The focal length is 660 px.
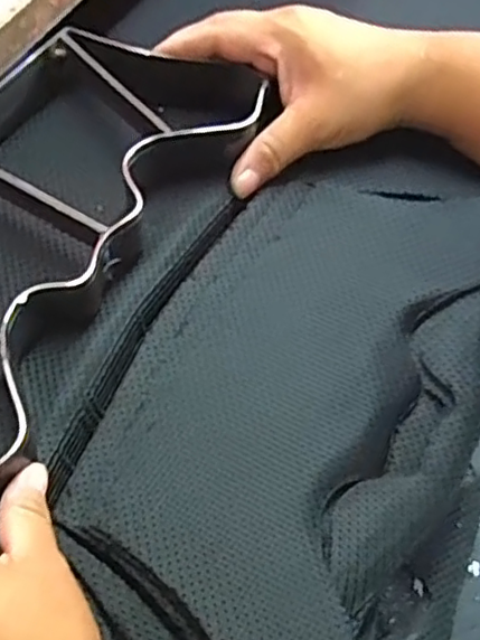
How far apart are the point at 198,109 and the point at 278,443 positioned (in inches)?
9.05

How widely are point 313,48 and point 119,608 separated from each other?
0.309 metres

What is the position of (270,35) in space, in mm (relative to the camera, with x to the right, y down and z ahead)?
(15, -148, 405)

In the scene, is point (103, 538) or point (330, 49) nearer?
point (103, 538)

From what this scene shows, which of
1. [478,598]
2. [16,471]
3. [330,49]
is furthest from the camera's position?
[330,49]

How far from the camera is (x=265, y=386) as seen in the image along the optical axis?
340 mm

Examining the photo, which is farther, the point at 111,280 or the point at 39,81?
the point at 39,81

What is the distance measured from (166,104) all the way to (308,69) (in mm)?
93

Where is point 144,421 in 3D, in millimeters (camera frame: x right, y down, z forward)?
(-47, 51, 323)

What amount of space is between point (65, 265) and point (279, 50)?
16.5 centimetres

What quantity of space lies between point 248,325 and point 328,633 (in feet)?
0.545

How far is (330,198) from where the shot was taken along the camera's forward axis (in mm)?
409

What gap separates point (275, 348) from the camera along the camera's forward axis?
1.163 feet

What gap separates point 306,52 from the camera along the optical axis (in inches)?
15.76

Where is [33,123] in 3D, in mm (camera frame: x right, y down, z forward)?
(-126, -113, 431)

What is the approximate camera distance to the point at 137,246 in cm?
38.1

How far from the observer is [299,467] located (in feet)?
1.025

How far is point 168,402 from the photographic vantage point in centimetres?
33.0

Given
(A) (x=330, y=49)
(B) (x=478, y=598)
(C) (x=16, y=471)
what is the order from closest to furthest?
1. (C) (x=16, y=471)
2. (B) (x=478, y=598)
3. (A) (x=330, y=49)

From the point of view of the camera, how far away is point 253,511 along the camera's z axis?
29.8cm

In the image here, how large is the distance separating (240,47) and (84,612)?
315 millimetres

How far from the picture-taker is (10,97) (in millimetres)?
404

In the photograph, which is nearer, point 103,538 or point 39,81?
point 103,538
